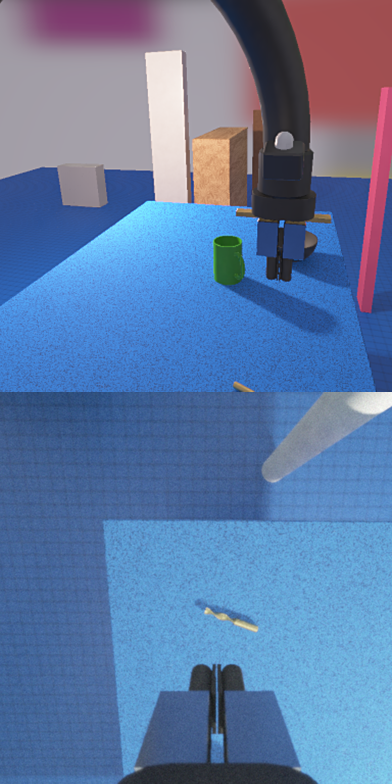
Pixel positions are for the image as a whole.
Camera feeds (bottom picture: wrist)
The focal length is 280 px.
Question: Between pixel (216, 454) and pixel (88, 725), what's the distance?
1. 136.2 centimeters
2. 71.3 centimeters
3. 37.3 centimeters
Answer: 1

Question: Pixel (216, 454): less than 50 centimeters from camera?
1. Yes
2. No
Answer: 2

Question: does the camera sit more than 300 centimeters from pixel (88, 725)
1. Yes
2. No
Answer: 2

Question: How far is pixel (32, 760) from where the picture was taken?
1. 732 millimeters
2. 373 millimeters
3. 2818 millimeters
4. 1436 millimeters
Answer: 4

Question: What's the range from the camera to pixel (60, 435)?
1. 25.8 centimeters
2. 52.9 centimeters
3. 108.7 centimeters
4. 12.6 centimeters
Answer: 3

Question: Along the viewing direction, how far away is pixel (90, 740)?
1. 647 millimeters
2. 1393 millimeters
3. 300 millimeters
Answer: 2

